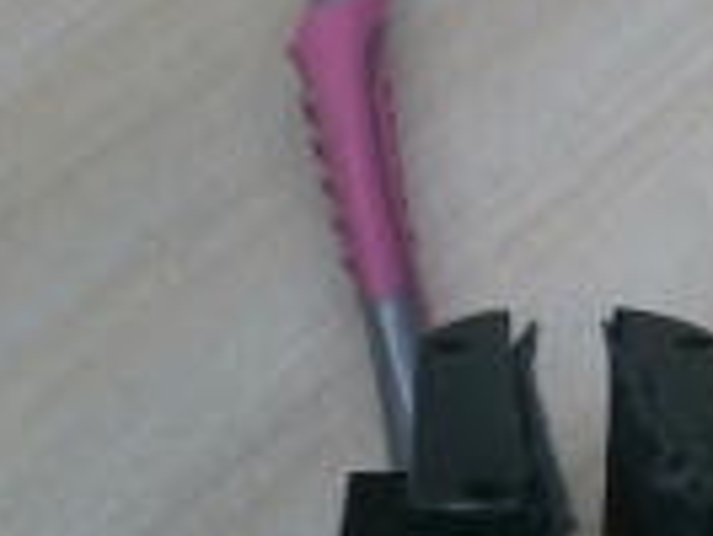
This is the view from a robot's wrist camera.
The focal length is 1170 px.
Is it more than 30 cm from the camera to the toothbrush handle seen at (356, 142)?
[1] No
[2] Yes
[1] No
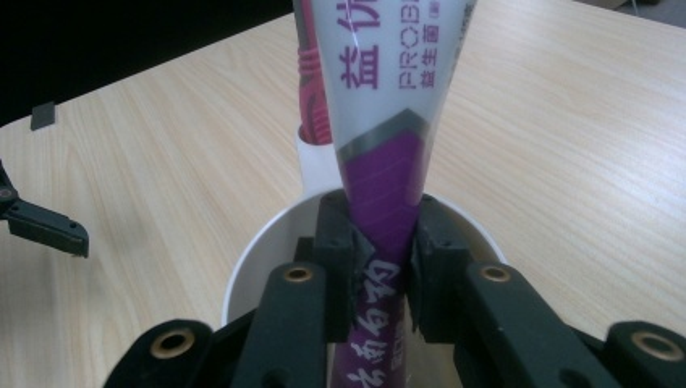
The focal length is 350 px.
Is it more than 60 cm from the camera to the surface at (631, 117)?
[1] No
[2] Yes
[1] No
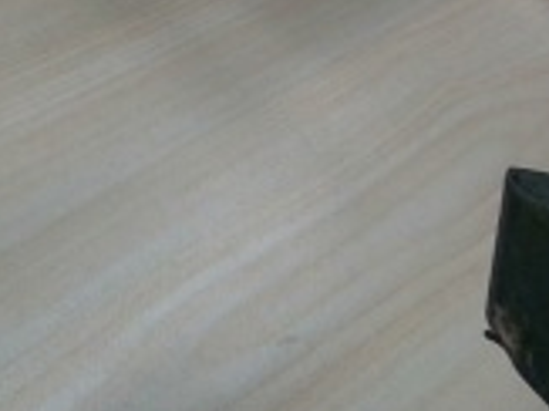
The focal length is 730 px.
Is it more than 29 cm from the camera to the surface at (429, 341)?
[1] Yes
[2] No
[2] No
